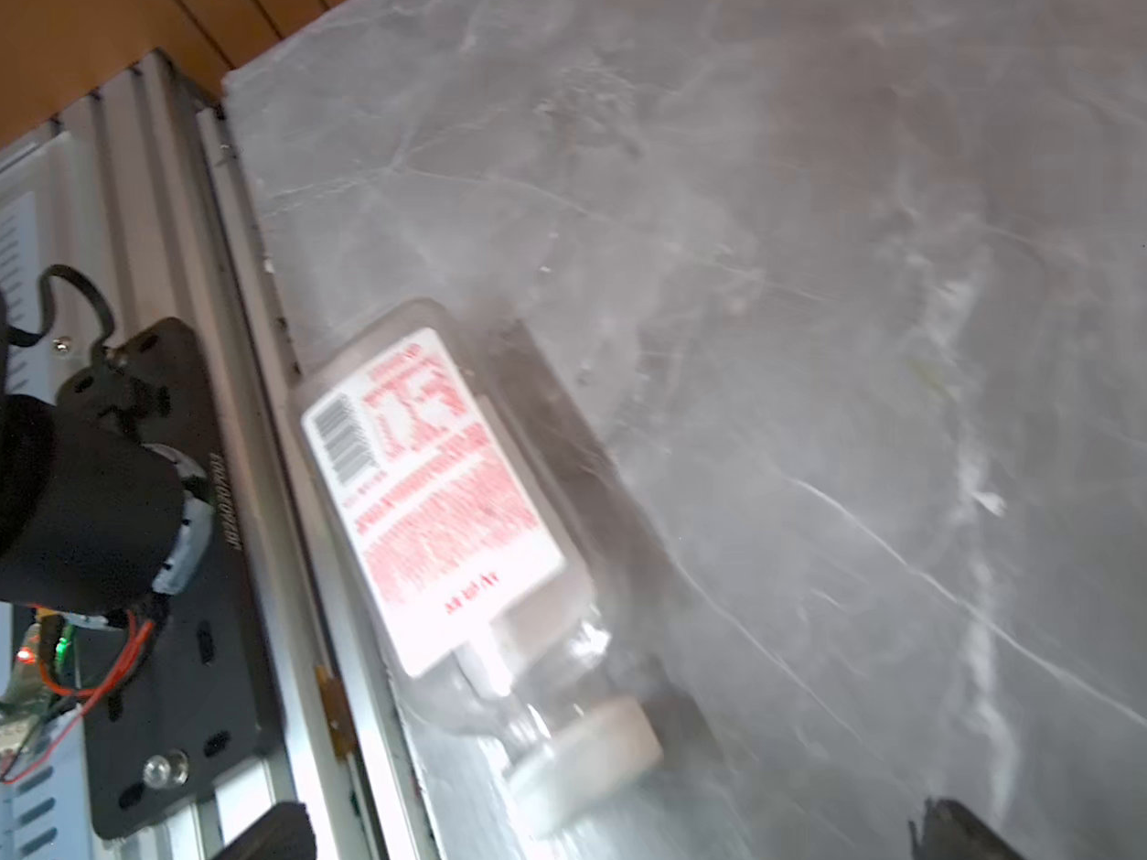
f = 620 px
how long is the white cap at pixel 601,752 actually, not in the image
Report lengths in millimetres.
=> 39 mm.
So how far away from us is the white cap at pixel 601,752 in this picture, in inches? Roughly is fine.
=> Around 6 in.
